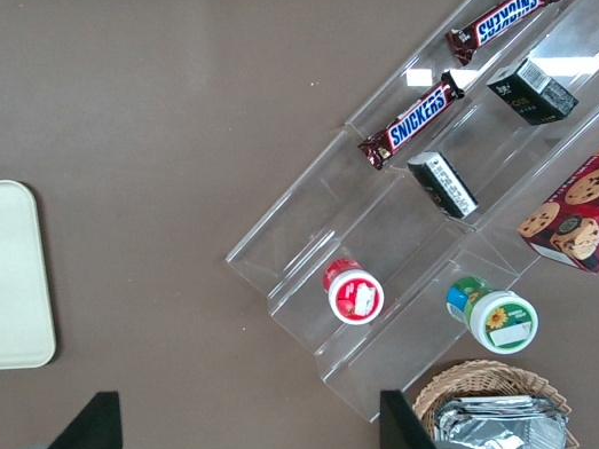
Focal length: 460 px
Work out how far the surface at (86, 258) is from the camera's viewpoint. Report lengths in cm.
Answer:
59.3
Estimate how far from the lens the surface at (333, 348) is. Report lengths in cm.
Answer:
54.1
I want to know how far the surface at (95, 315) is from the camera. Report lengths in cm.
Answer:
60.3
what's the real distance the surface at (86, 258) to the surface at (95, 315)
Report lengths in cm.
Answer:
7.9
Does the surface at (48, 403) lie beyond 31 cm of the camera? Yes or no?
Answer:
yes
